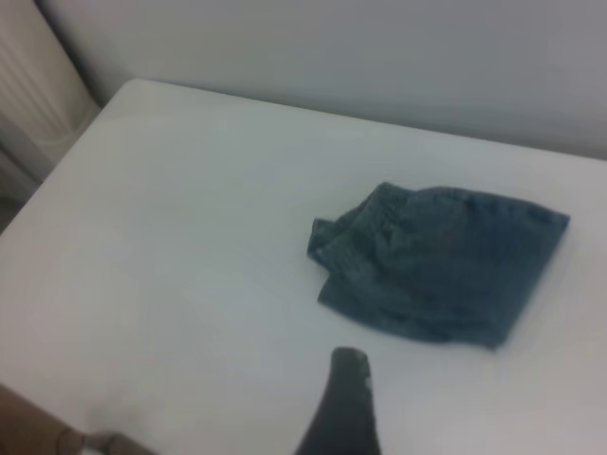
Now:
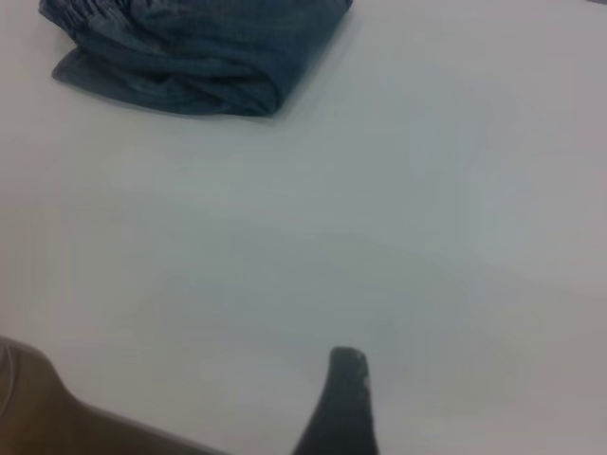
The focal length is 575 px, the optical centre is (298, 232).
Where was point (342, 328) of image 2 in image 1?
out of view
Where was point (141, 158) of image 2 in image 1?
[390, 398]
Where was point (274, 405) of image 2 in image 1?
out of view
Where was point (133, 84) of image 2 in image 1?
[379, 322]
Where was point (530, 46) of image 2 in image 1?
out of view
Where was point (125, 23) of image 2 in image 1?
[373, 273]
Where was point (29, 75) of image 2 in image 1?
[300, 308]
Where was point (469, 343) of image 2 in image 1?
out of view
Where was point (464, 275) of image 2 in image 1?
out of view
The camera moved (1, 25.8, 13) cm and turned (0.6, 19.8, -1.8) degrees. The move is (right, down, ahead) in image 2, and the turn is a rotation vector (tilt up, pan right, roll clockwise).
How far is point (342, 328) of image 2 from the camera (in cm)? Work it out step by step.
Match in image 1: out of view, so can't triangulate
Estimated depth ≈ 42.3 cm
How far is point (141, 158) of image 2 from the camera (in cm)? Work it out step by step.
Match in image 1: (390, 398)
Lens distortion: small
With the camera's turn undone = (390, 398) rotated by (-0.6, -19.8, 1.8) degrees = (184, 405)
Shift in y = 405 − 158 = 247 px
Pixels from centre = 405 − 232 = 173 px
Depth = (focal length × move down − pixels from centre × move ahead) ÷ shift = (575 × 25.8 − 173 × 13) ÷ 247 = (14835 − 2249) ÷ 247 = 12586 ÷ 247 = 51.0 cm
